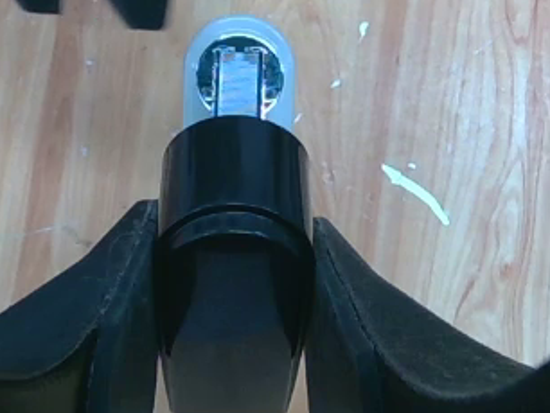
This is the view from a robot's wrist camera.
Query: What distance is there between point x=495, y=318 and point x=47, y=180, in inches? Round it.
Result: 8 inches
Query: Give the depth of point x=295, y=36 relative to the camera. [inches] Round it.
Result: 12 inches
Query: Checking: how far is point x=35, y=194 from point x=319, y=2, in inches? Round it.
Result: 6 inches
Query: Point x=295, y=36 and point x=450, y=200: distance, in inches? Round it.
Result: 4 inches
